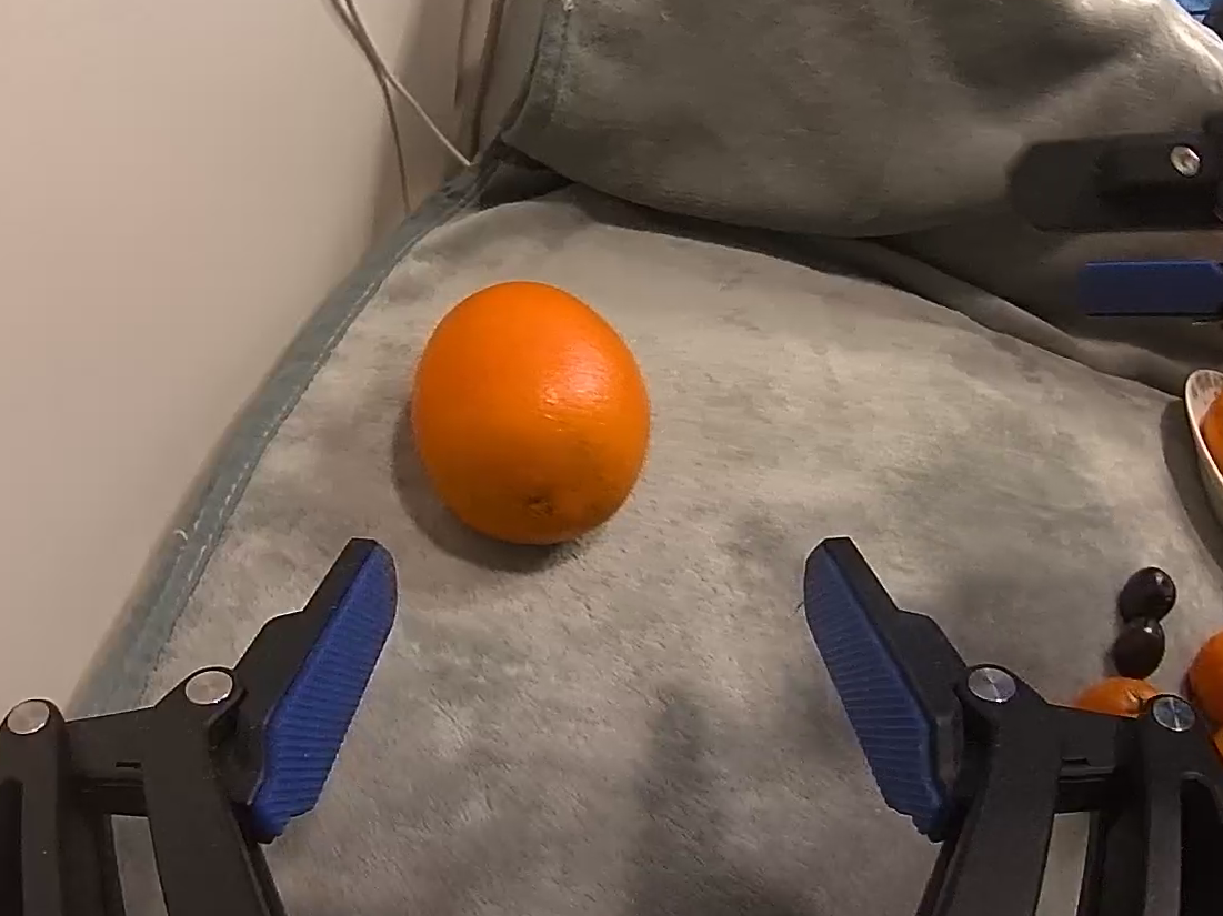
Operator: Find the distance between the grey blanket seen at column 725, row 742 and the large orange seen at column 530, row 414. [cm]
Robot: 9.4 cm
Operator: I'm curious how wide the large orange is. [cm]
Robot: 6.2 cm
